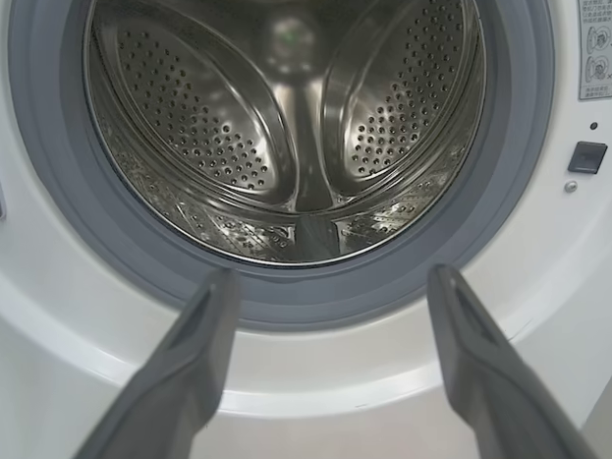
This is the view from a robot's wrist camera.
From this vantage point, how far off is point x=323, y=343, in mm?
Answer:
414 mm
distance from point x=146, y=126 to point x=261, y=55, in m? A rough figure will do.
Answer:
0.20 m
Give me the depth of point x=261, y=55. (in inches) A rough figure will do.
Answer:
26 in
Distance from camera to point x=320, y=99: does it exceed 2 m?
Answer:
nope
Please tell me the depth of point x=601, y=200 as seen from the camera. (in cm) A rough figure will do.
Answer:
35 cm
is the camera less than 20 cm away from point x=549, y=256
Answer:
nope
